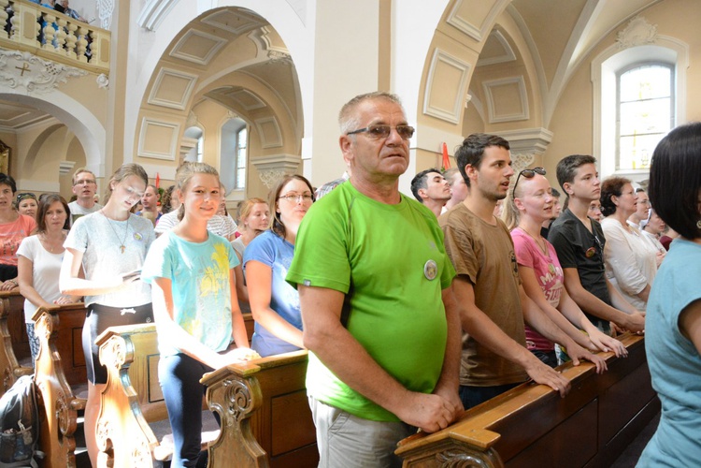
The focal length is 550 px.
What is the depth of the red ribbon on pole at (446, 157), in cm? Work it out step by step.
Endpoints: (444, 142), (444, 170)
Real span ≈ 27.8 cm
Span in the image = 170 − 142 = 28 px
Depth = focal length × real span / span in the image = 550 × 27.8 / 28 = 546.1 cm
